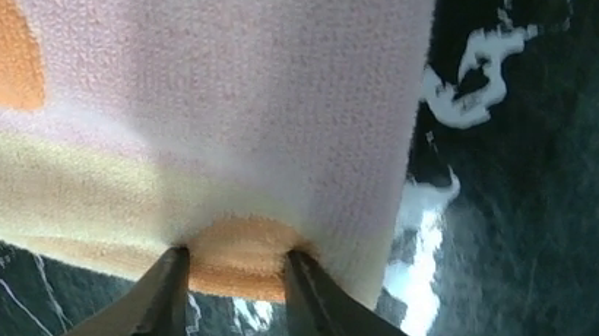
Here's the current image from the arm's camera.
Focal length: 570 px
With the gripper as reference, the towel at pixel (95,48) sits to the left.
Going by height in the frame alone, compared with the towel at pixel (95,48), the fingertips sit lower.
